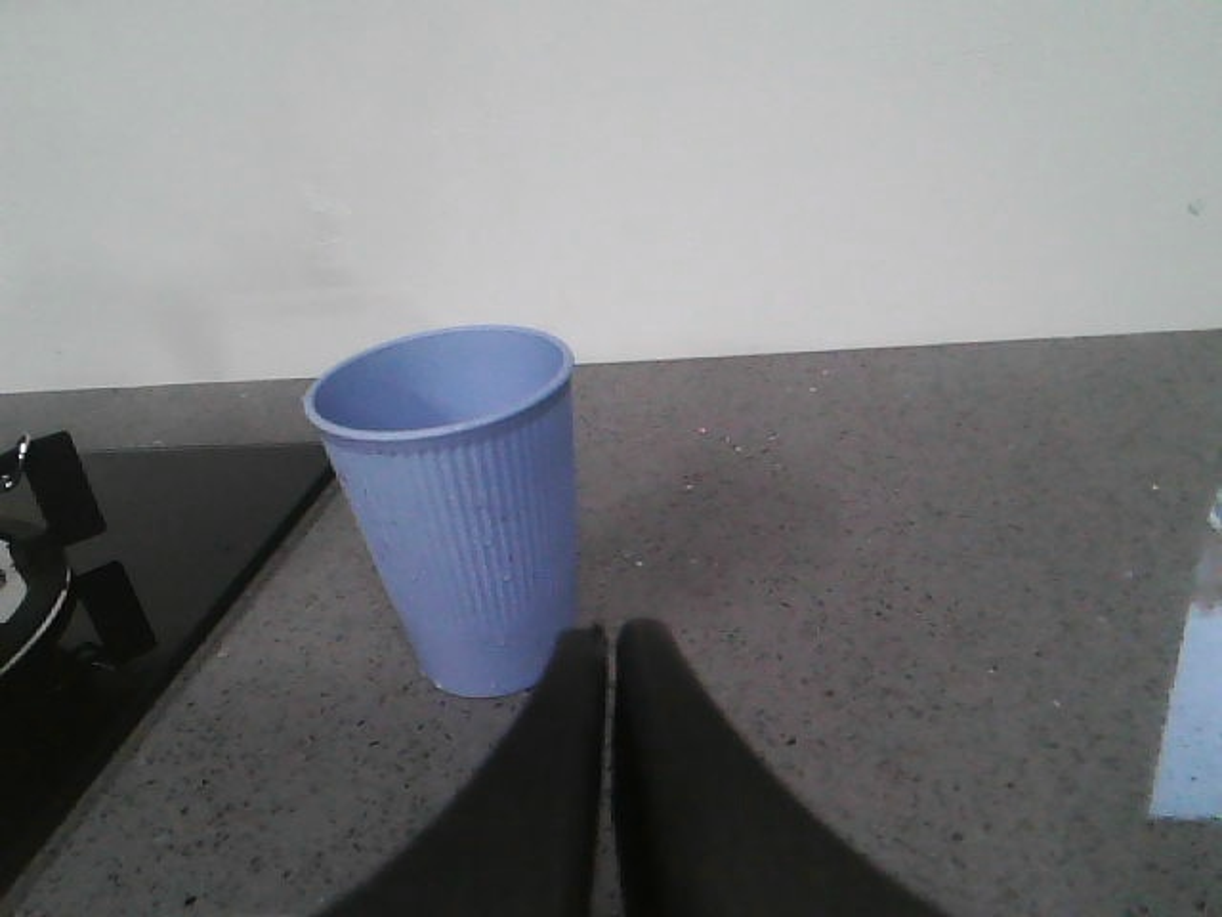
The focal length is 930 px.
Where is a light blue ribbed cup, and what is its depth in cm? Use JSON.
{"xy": [422, 409], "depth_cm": 32.8}
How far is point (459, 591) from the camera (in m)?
0.28
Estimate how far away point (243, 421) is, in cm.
54.7
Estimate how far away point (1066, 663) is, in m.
0.30
